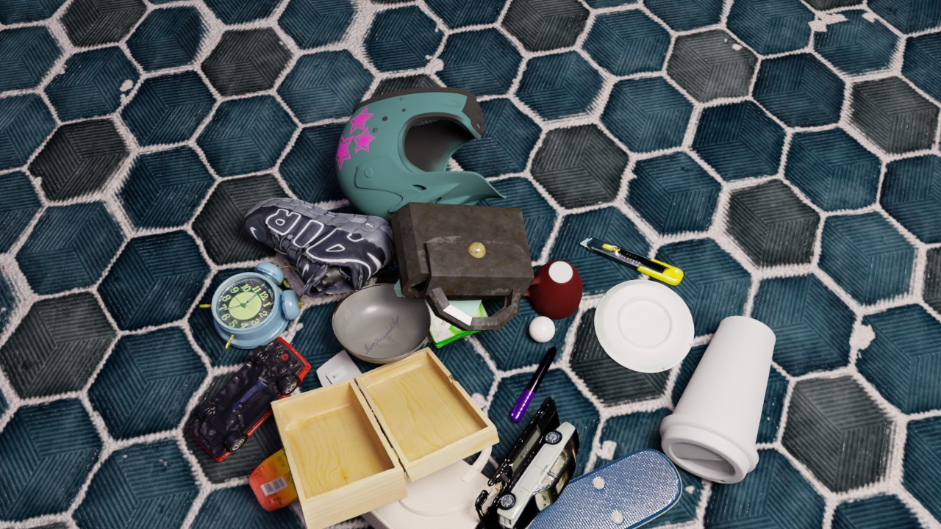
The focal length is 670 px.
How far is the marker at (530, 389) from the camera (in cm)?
102.1
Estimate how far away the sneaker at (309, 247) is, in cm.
103.9
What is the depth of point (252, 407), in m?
0.967
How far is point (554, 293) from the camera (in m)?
1.005
